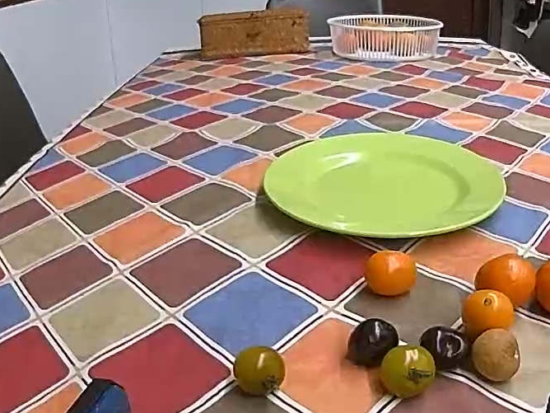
To drag the green tomato near [406, 369] toward the middle of the image, which side of it do you hold, left or right?
left
With the gripper at the image centre, which of its sides is more likely to bump the white basket near [396, 38], left or right?
right
For someone standing across from the camera and looking straight back at it, is the green tomato near [406, 369] to the left or right of the yellow-green fruit near [259, 369]?
left
